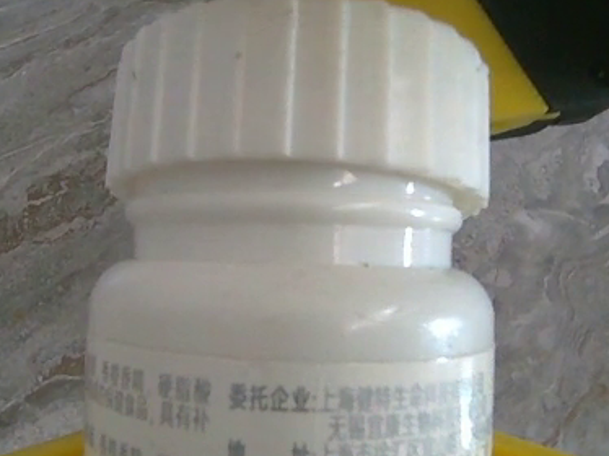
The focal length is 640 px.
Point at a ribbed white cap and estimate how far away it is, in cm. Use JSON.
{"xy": [370, 85], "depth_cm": 5.8}
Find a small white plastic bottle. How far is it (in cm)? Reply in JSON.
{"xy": [290, 341], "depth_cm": 5.3}
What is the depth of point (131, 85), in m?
0.066
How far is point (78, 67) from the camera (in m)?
0.430
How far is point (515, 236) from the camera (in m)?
0.348
